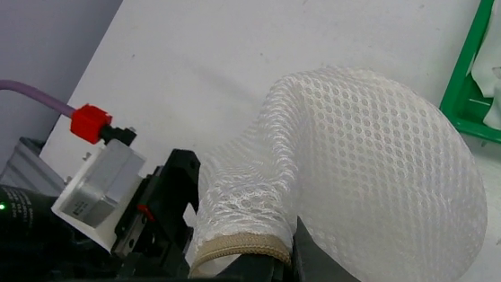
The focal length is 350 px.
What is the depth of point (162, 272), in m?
0.255
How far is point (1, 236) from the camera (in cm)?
22.2
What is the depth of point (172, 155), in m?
0.285
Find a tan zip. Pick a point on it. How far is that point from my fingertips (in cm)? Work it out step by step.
Where the fingertips would meet: at (286, 209), depth ~ 14.9 cm
Tan zip: at (240, 242), depth ~ 10.0 cm
Forward = object depth - fingertip depth = 10.0 - 14.9 = -4.9 cm
Right of the fingertips ~ -1.3 cm
Down from the fingertips ~ 0.4 cm
Distance = sqrt(forward**2 + right**2 + down**2) = sqrt((-4.9)**2 + (-1.3)**2 + 0.4**2) = 5.1 cm
